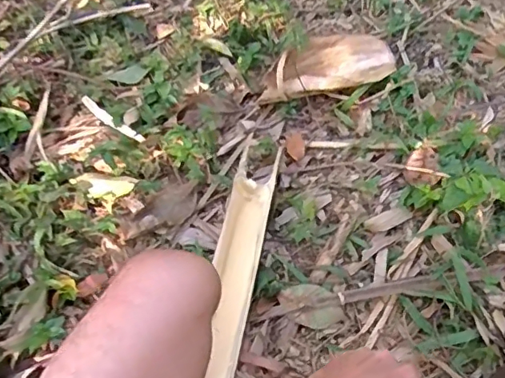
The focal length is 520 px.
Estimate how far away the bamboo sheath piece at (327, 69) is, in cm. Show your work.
Opposite edges: (264, 81), (394, 56)
Actual size: about 27.4 cm
Apparent size = sqrt((394 - 264)^2 + (81 - 56)^2) = 132 px
Depth = focal length * actual size / apparent size = 520 * 27.4 / 132 = 107.9 cm
